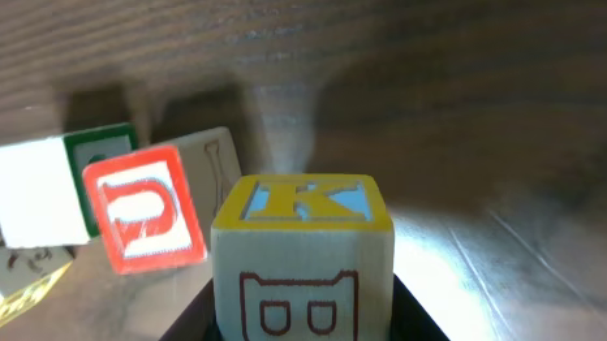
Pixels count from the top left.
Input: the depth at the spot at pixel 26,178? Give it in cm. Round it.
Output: 11 centimetres
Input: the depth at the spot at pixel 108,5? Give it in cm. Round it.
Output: 13 centimetres
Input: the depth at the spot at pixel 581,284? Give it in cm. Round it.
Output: 11 centimetres
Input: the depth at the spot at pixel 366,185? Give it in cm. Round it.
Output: 9 centimetres
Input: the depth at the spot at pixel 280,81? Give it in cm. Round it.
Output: 12 centimetres
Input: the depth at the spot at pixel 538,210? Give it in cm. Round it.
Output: 11 centimetres
